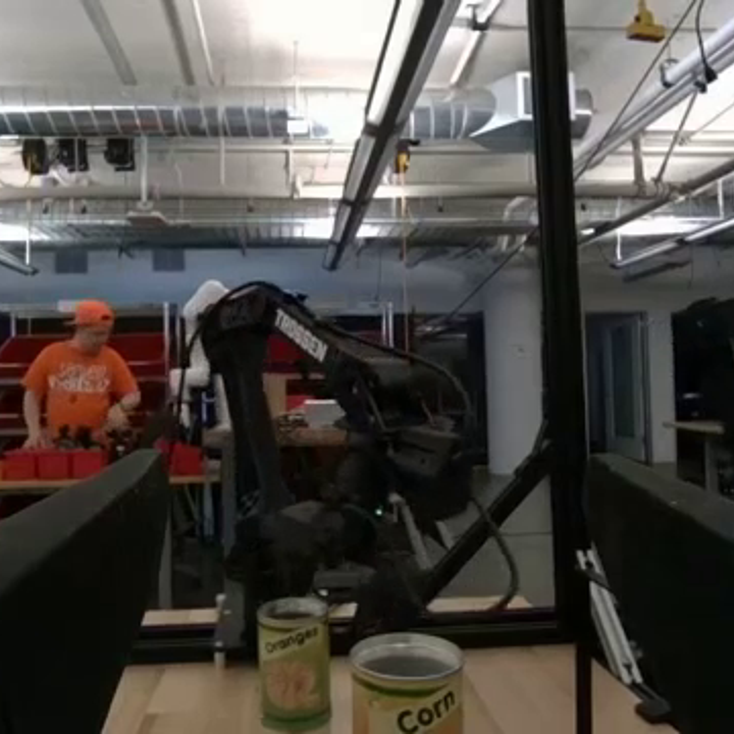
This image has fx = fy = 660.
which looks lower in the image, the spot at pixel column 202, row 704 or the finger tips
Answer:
The spot at pixel column 202, row 704.
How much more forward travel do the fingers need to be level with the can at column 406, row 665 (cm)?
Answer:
About 21.0 cm.
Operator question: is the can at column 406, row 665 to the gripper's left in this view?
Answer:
Nope.
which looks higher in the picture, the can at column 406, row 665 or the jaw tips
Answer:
The jaw tips.
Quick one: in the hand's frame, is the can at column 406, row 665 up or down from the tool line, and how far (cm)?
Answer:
24.0 cm down.
